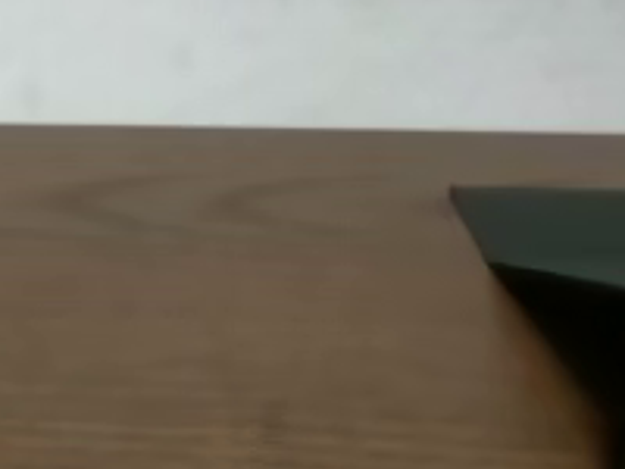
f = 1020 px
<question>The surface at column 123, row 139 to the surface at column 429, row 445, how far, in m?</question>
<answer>~0.309 m</answer>
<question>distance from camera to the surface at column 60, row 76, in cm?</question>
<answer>~63.7 cm</answer>
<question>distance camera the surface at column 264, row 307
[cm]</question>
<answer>~45.7 cm</answer>
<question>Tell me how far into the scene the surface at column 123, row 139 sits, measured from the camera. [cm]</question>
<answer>~61.1 cm</answer>
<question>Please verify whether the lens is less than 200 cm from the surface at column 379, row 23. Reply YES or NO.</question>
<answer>YES</answer>
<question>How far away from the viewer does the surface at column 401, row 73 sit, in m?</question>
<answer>~0.666 m</answer>
